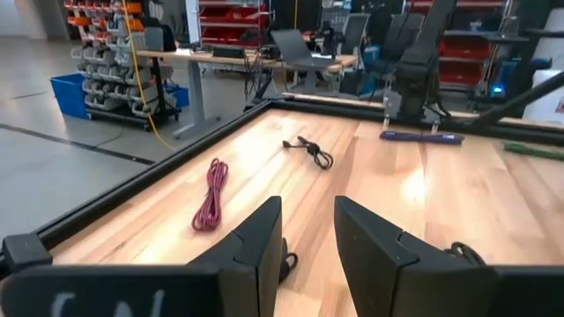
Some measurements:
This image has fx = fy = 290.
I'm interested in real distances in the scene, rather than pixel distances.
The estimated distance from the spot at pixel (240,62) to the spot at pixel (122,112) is one hundred seventy-eight centimetres.
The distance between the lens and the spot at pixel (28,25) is five hundred thirty-six centimetres.
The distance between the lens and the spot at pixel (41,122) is three hundred twenty-three centimetres.
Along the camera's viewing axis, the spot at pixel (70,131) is three hundred one centimetres out.
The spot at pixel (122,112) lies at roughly three hundred fourteen centimetres from the camera.
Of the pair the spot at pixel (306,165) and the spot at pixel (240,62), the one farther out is the spot at pixel (240,62).
